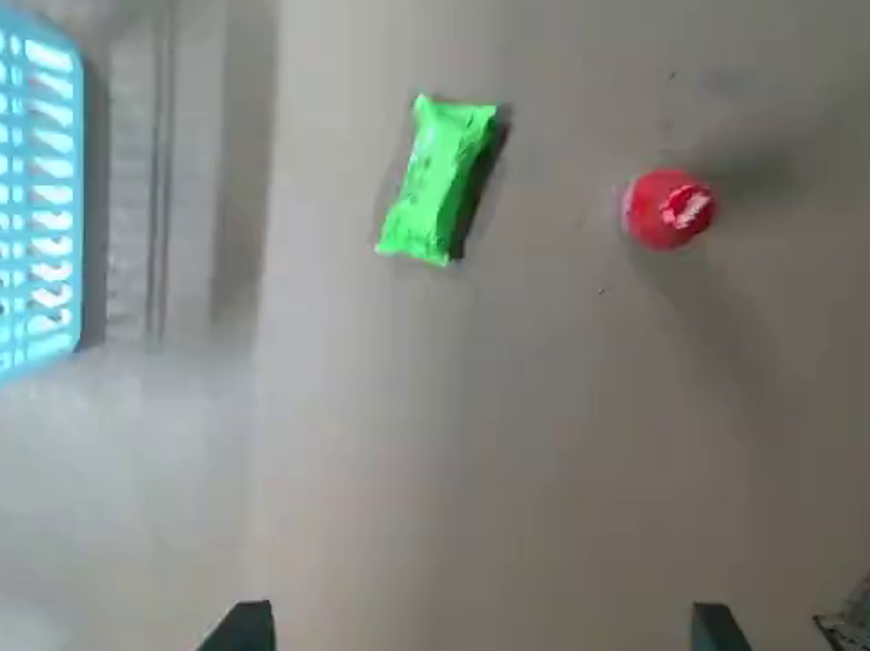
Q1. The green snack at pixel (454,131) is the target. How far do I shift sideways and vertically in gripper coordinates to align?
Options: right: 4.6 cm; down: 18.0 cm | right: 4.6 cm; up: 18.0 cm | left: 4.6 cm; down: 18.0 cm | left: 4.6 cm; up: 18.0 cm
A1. left: 4.6 cm; up: 18.0 cm

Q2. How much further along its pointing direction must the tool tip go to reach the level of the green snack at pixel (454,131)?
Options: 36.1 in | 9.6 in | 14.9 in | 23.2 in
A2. 14.9 in

